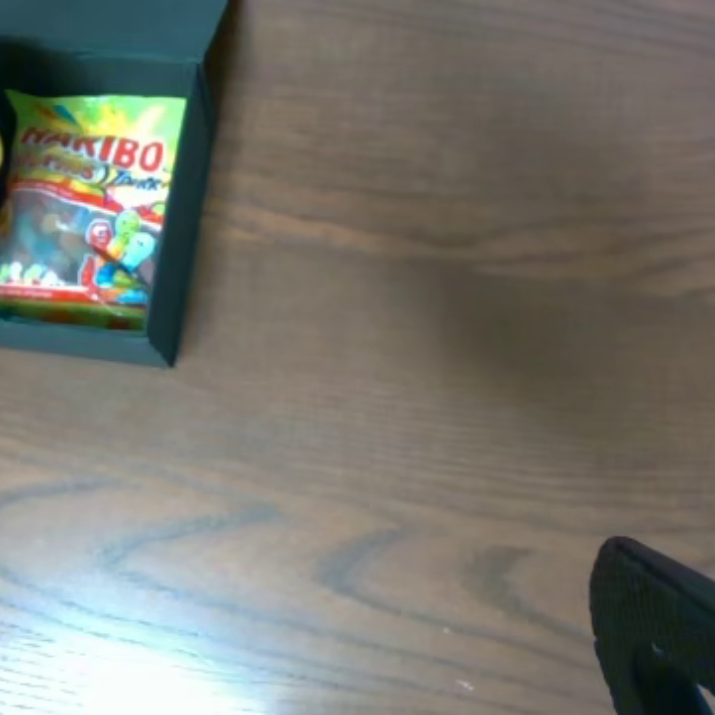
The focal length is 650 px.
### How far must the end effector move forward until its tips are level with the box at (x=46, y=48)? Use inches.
14.7 inches.

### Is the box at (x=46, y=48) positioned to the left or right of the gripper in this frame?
Left.

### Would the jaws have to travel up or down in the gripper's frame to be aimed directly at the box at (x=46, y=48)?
Up.

